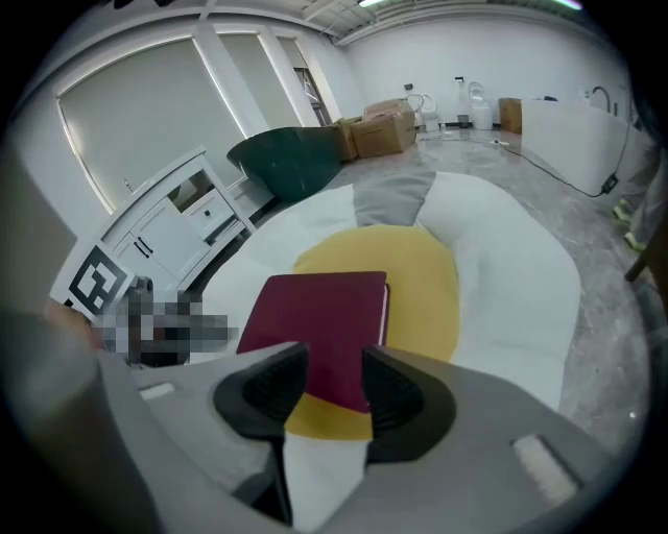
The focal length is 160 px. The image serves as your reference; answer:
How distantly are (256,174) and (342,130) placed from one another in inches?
42.45

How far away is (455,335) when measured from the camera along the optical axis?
14.5cm

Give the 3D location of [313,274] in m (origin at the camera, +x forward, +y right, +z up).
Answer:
(0.227, -0.033, -0.006)

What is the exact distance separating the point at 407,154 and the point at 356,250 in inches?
64.31

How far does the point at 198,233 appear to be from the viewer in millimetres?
750

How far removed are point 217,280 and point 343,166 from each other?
6.026 feet

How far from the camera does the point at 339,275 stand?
20.5cm

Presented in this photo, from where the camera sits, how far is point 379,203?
15.16 inches

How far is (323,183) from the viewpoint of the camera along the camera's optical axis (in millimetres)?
1332

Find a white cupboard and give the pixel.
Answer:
(172,224)

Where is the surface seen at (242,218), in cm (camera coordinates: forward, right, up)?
(94.9, -63.2, 35.0)

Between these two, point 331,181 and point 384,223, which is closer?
point 384,223

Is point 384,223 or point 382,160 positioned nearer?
point 384,223

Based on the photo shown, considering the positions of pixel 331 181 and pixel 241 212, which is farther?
pixel 331 181

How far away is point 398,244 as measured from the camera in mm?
250

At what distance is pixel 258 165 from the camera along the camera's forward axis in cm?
99.1

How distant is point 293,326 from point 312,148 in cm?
141.2

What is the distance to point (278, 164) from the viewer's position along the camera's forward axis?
1017 millimetres
